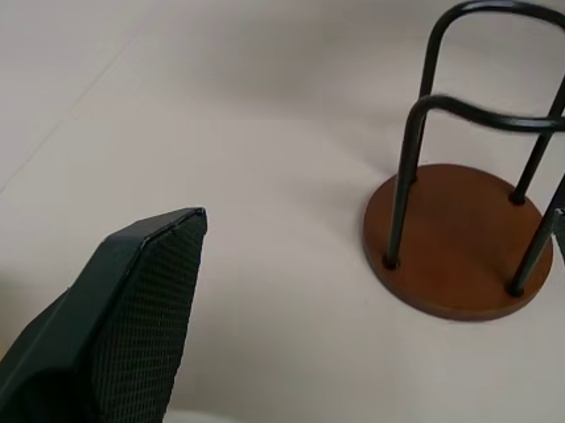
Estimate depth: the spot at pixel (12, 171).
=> 13.6 in.
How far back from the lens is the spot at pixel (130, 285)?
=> 2.8 in.
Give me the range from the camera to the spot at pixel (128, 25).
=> 17.7 in.
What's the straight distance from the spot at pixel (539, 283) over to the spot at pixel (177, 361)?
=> 8.7 in.
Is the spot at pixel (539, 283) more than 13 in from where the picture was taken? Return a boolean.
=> False
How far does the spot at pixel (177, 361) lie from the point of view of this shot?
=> 3.5 in.
